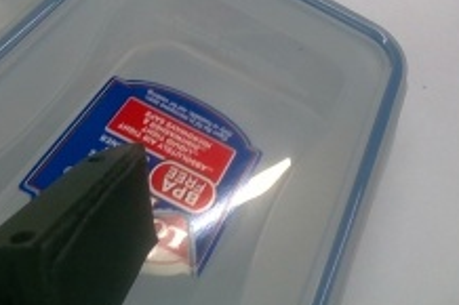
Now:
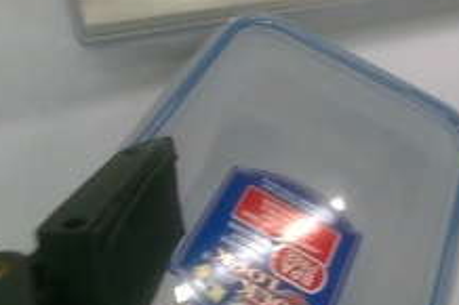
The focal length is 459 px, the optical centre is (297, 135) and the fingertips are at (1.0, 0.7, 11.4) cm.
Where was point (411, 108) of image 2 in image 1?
[331, 24]
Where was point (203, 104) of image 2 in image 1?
[83, 11]
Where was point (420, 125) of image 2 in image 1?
[339, 41]
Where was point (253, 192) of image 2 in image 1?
[134, 104]
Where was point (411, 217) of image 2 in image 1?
[321, 136]
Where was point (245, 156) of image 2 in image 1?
[128, 68]
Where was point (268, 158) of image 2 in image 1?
[156, 71]
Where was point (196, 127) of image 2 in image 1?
[73, 37]
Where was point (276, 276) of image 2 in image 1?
[155, 194]
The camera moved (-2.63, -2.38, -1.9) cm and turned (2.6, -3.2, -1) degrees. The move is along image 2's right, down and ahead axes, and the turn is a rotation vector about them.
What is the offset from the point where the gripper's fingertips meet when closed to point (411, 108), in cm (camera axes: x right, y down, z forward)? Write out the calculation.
In image 1: (331, 24)
Lens distortion: small
With the camera's turn undone = (331, 24) rotated by (-2.6, 3.2, 1) degrees = (358, 46)
Shift in y = 46 - 108 = -62 px
Pixels from centre = 46 - 135 = -89 px
Depth = (focal length * move down - pixels from centre * move ahead) / shift = (459 * (-2.38) - (-89) * (-1.9)) / (-62) = (-1092.42 - 169.1) / (-62) = -1261.52 / (-62) = 20.3 cm
Right of the camera = (x - centre x) * depth / focal length = (411 - 297) * 20.3 / 459 = 5.0 cm
Down from the camera = (y - centre y) * depth / focal length = (108 - 135) * 20.3 / 459 = -1.2 cm
From the fingertips = (right, down, depth) - fingertips = (5.0, -1.2, 20.3) - (1.0, 0.7, 11.4) = (4.0, -1.9, 8.9) cm
Between the fingers? no
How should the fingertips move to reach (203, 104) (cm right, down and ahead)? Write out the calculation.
In image 1: (83, 11)
Lens distortion: small
With the camera's turn undone = (83, 11) rotated by (-2.6, 3.2, 1) degrees = (118, 32)
Shift in x = 118 - 203 = -85 px
Pixels from centre = 118 - 297 = -179 px
Depth = (focal length * move right - pixels from centre * move ahead) / shift = (459 * (-2.63) - (-179) * (-1.9)) / (-85) = (-1207.17 - 340.1) / (-85) = -1547.27 / (-85) = 18.2 cm
Right of the camera = (x - centre x) * depth / focal length = (203 - 297) * 18.2 / 459 = -3.7 cm
Down from the camera = (y - centre y) * depth / focal length = (104 - 135) * 18.2 / 459 = -1.2 cm
From the fingertips = (right, down, depth) - fingertips = (-3.7, -1.2, 18.2) - (1.0, 0.7, 11.4) = (-4.7, -1.9, 6.8) cm
Between the fingers? no
